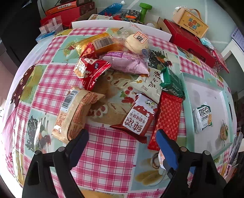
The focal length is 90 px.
What's the distance to the tan pack near x=73, y=115 from the camera position? I need it in millimetres. Roughly is fine. Reply in plain English.
Answer:
That's 114 mm.
At what distance from the camera does the white board near x=119, y=25 appear? I need it in millimetres. Roughly is fine. Reply in plain English.
Answer:
The camera is 254 mm from the white board near x=119, y=25.
What depth would a depth sensor at the camera report for the pink bag near x=128, y=62? I need it in millimetres. Roughly is fine. Reply in plain English.
Answer:
Around 165 mm.
Please report the distance between the lens and the dark red biscuit pack near x=137, y=117. I need it in millimetres. Roughly is fine. Reply in plain English.
Answer:
Maybe 144 mm.
Work out how far the red patterned bar near x=166, y=118 is from the camera's viewpoint. I need it in millimetres. Roughly is fine. Reply in plain English.
Answer:
The depth is 164 mm.
